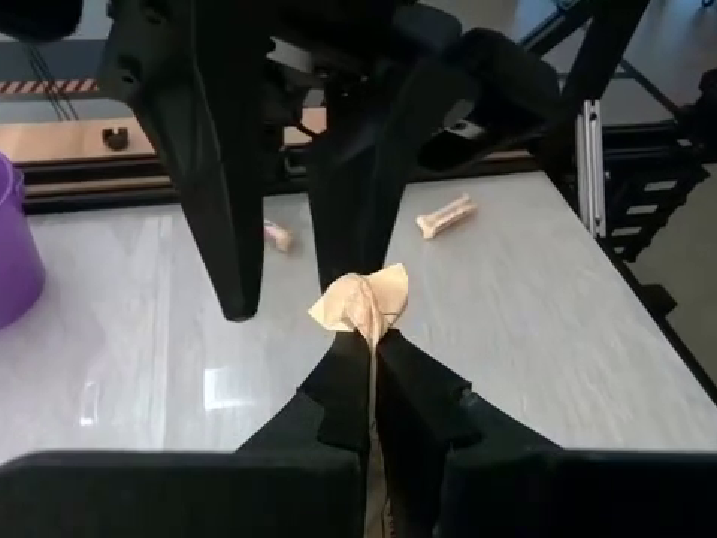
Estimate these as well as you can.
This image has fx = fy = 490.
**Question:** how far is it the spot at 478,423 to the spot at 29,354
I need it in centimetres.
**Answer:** Roughly 45.1 centimetres.

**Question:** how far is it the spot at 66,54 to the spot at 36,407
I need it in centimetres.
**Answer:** Roughly 259.9 centimetres.

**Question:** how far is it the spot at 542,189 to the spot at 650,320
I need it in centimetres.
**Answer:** Roughly 19.9 centimetres.

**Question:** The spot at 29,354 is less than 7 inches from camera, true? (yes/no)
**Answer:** No.

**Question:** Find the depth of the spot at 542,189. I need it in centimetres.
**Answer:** Roughly 60.2 centimetres.

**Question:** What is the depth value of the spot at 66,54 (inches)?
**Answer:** Roughly 91.9 inches.

